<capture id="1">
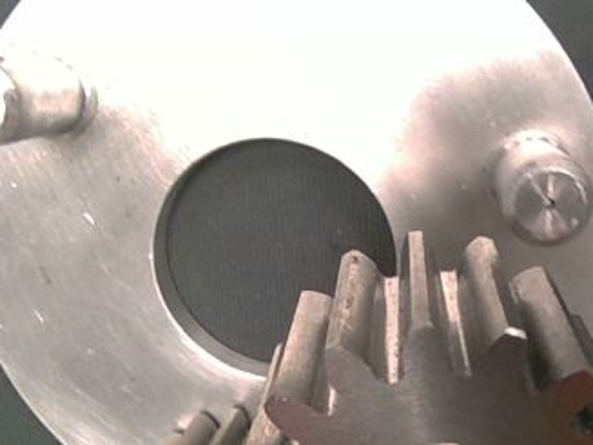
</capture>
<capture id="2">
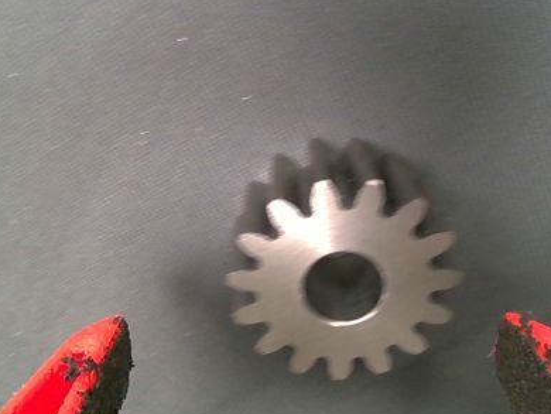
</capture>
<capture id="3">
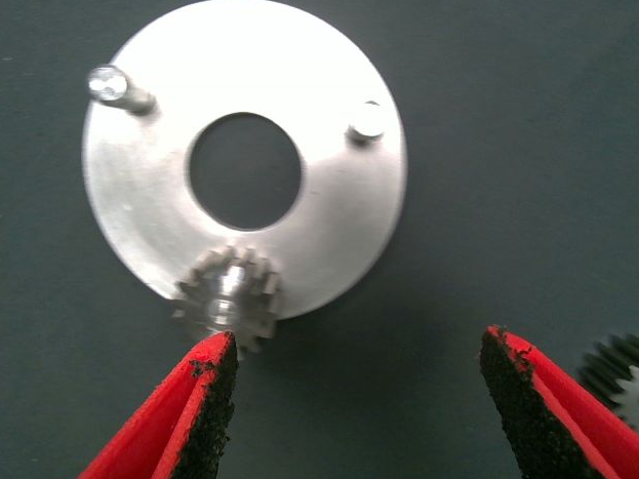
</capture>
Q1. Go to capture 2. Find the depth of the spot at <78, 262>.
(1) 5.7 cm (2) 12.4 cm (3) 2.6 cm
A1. (2) 12.4 cm

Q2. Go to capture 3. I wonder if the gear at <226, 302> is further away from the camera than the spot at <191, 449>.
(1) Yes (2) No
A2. (1) Yes

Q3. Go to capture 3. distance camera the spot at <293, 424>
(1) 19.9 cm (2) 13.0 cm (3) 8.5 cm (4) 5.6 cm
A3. (1) 19.9 cm

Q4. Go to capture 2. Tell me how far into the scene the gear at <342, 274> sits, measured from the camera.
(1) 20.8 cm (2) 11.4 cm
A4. (2) 11.4 cm

